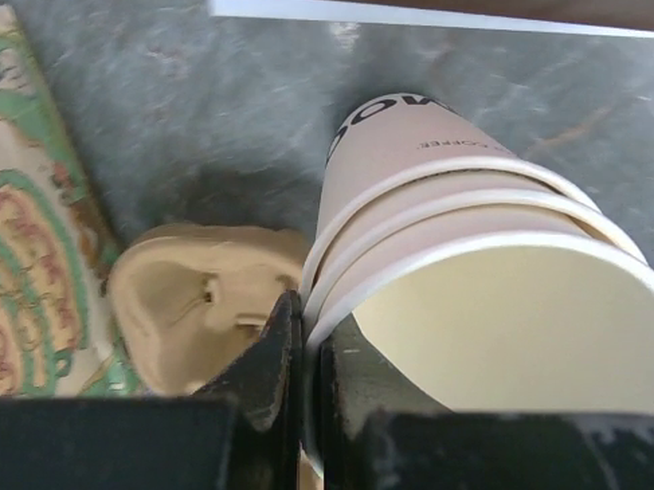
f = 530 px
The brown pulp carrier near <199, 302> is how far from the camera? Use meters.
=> 0.279 m
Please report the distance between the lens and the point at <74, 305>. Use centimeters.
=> 24.3 cm
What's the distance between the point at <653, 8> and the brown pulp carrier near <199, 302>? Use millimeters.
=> 240 mm
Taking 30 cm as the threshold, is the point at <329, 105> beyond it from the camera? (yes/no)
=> No
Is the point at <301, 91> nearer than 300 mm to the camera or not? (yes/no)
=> Yes
